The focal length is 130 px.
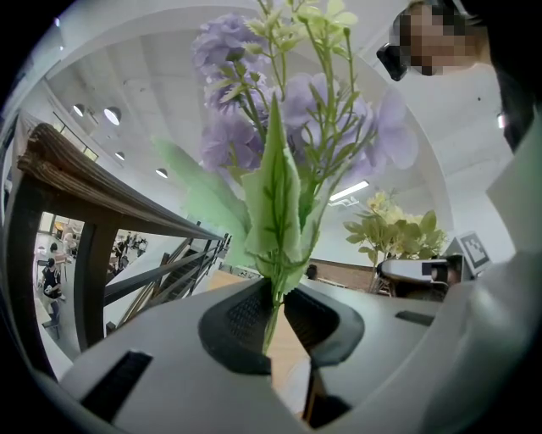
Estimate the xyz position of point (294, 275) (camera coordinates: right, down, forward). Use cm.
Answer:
(1.6, 4.2, 8.6)

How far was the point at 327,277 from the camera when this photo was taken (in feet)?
13.066

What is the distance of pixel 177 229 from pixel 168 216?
0.112 meters

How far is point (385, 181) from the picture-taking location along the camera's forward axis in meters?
2.145

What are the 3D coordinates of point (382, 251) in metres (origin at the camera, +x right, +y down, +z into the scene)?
(0.198, 0.062, 0.183)

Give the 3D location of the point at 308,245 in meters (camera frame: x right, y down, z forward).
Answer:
(0.025, 0.020, 0.084)

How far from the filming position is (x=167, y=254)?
2.915 meters

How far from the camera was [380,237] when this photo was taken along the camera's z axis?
0.596ft

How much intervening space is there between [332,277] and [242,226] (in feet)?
15.392

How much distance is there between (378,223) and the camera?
181mm

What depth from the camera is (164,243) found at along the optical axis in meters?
2.954

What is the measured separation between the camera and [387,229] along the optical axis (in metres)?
0.171

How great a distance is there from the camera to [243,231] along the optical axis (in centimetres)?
9.7

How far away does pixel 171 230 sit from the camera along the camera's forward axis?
13.87 inches
